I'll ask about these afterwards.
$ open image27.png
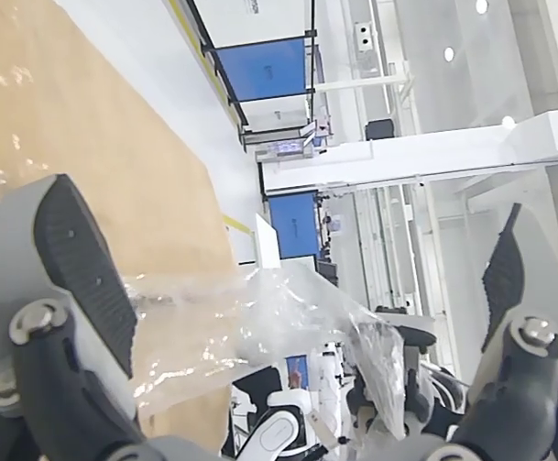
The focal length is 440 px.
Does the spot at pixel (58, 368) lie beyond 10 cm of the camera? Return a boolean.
False
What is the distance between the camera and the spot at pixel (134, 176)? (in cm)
Roughly 22 cm.
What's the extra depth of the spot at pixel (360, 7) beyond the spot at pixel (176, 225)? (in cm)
Roughly 643 cm.
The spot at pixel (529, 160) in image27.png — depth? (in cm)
Roughly 531 cm.
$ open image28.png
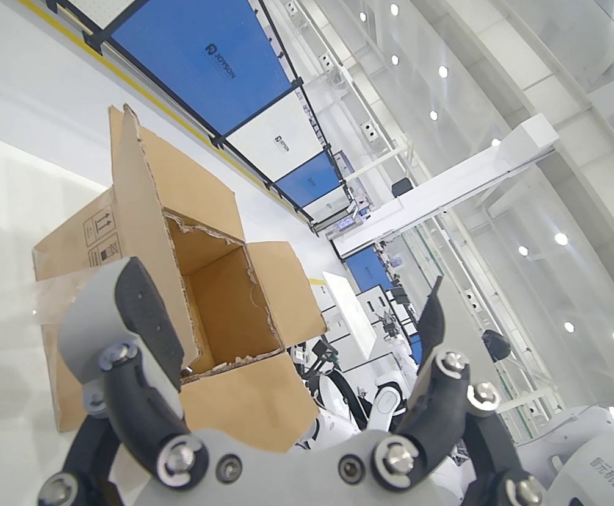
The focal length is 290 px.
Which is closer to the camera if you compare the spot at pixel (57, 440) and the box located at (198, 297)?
The spot at pixel (57, 440).
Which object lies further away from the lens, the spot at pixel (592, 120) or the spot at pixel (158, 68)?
The spot at pixel (592, 120).
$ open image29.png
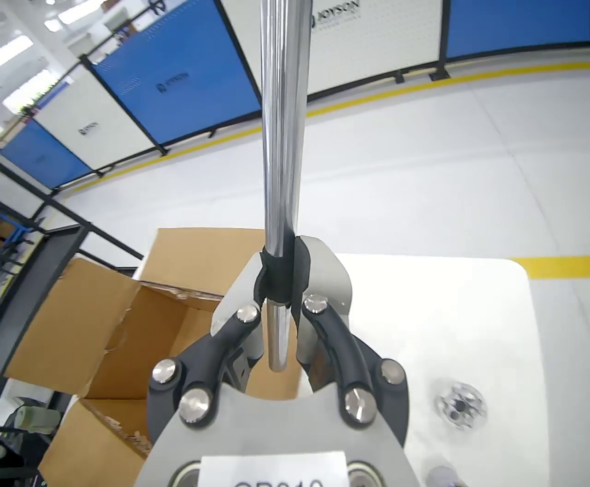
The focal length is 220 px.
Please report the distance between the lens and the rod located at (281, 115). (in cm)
Roughly 7 cm.
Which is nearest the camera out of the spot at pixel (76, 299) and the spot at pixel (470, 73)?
The spot at pixel (76, 299).
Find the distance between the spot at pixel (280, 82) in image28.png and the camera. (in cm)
Roughly 289 cm.
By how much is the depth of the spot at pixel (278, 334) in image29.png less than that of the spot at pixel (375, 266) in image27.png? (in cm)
745 cm.
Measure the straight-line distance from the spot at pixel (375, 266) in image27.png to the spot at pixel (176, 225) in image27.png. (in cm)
Roughly 753 cm.
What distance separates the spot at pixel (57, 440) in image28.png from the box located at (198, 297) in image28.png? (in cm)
Roughly 30 cm.
